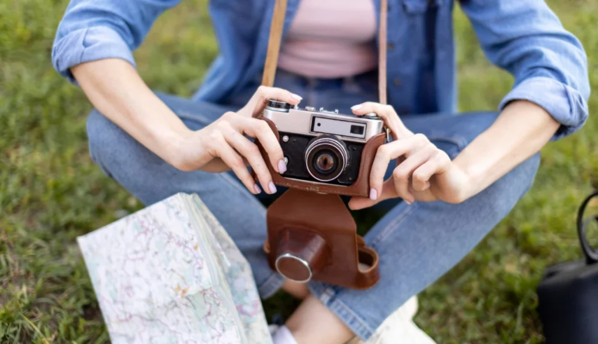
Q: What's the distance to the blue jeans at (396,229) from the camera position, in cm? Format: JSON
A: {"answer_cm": 97.6}
